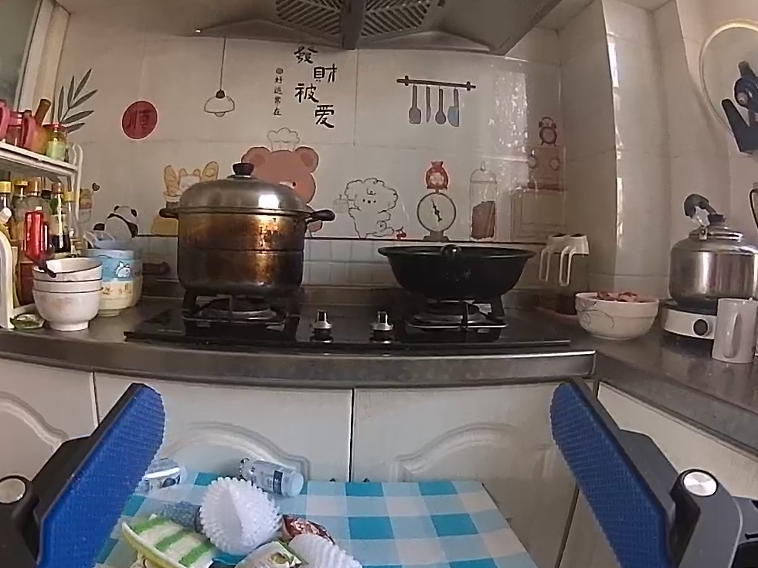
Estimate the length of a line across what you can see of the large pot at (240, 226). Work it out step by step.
True size ≈ 27.2 cm
Edges: (179, 203), (302, 275)
Apparent size = √((302 − 179)² + (275 − 203)²) = 143 px
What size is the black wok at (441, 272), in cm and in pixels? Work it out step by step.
True size ≈ 25.2 cm
Edges: (393, 272), (521, 272)
Apparent size = 521 − 393 = 128 px
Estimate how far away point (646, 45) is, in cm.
99.9
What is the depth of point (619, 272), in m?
1.001
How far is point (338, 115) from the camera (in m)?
1.197
